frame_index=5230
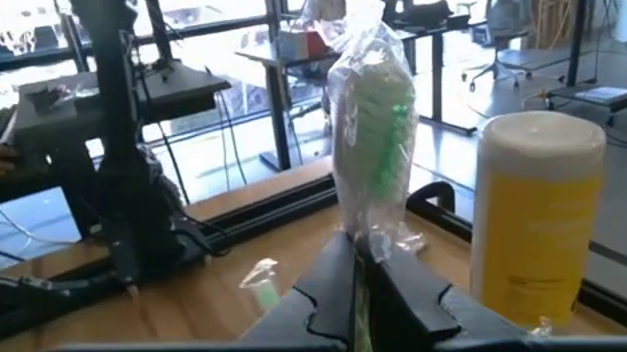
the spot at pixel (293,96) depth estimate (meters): 3.81
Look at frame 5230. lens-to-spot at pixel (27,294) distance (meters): 0.54
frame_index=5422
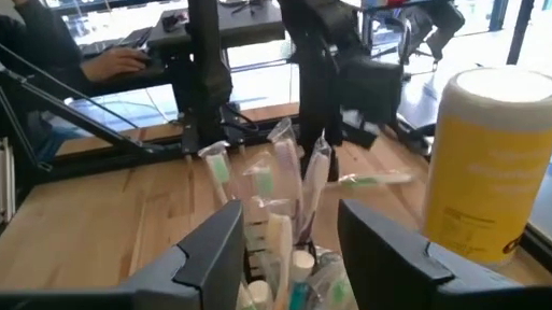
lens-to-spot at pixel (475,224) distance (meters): 0.38
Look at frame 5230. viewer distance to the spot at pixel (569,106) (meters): 3.44
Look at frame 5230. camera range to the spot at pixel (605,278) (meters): 1.75
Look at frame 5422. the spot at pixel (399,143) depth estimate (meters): 0.67
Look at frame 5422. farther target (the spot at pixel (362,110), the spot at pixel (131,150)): spot at pixel (131,150)
